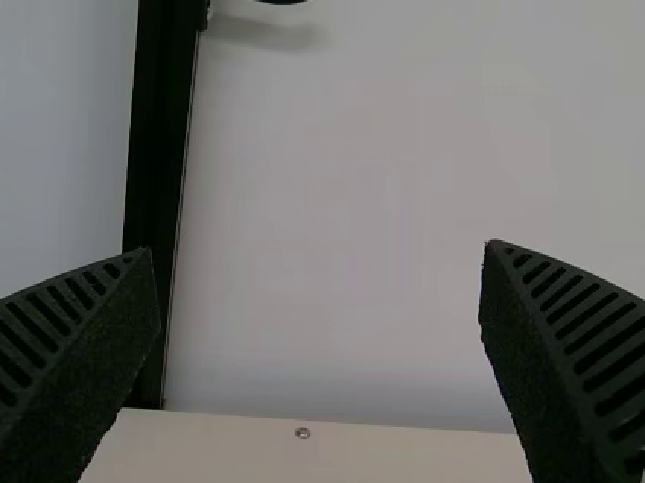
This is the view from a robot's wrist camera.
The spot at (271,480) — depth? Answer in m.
0.472 m.
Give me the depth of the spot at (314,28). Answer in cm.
53.0 cm.
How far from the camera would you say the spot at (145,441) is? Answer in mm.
490 mm.
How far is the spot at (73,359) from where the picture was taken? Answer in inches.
4.0 in.
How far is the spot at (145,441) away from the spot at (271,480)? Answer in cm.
11.0 cm.
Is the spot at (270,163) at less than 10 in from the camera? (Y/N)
N.
